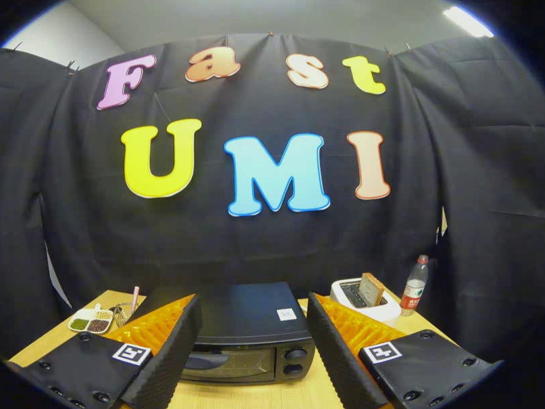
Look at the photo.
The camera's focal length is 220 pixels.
[request] Which one is less deep in the scene, the surface at <100, 284> or the surface at <372, 307>?
[reply] the surface at <372, 307>
[request] I want to know how far the surface at <292, 349> is from the camera. Use mm.
[reply] 269mm
[request] i need the depth for the surface at <338, 165>
Use mm.
[reply] 796mm
[request] I'd like the distance from the camera to the surface at <204, 89>. Use mm.
[reply] 737mm
[request] Does the surface at <264, 140> fall at a range of less than 1000mm from the camera?
[reply] yes
[request] how far is it the surface at <292, 349> to the surface at <338, 165>
Use mm.
[reply] 718mm
[request] What is the depth value of the surface at <389, 148> (mm)?
[reply] 811mm
